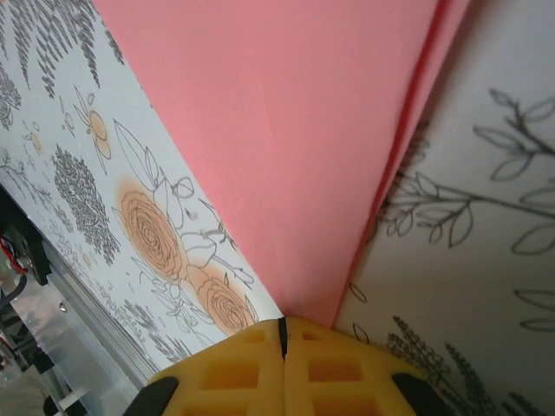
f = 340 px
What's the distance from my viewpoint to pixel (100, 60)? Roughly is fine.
I'd say 10 cm.
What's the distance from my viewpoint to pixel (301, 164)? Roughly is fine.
I'd say 7 cm.
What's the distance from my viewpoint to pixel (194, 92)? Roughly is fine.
I'd say 8 cm.
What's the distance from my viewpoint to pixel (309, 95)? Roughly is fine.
I'd say 6 cm.
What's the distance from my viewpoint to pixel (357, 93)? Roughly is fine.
I'd say 5 cm.
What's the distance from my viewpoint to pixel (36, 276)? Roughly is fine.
I'd say 30 cm.
